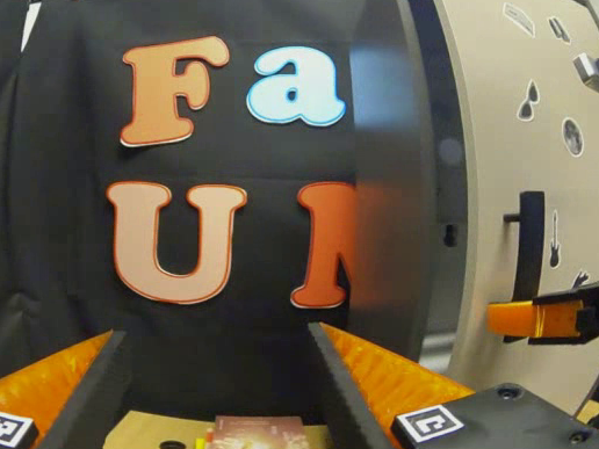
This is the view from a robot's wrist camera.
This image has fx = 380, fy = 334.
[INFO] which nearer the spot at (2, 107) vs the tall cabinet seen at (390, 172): The tall cabinet seen at (390, 172).
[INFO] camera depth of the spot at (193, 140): 79.7 cm.
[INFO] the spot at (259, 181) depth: 80.2 cm.
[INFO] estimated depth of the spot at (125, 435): 66.4 cm.
